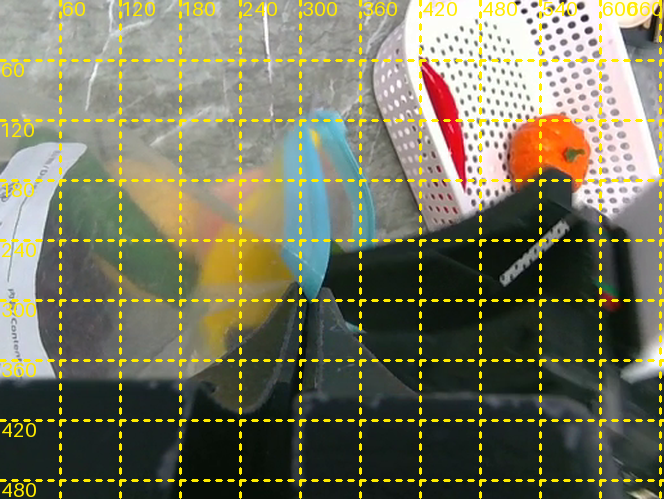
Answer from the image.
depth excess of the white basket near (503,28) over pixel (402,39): 148 millimetres.
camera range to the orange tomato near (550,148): 454 millimetres.
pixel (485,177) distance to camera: 480 millimetres.
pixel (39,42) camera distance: 307 millimetres.
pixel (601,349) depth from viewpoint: 117 millimetres.
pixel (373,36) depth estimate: 421 millimetres.
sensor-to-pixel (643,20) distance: 577 millimetres.
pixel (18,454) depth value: 31 millimetres.
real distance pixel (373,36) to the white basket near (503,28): 150 millimetres.
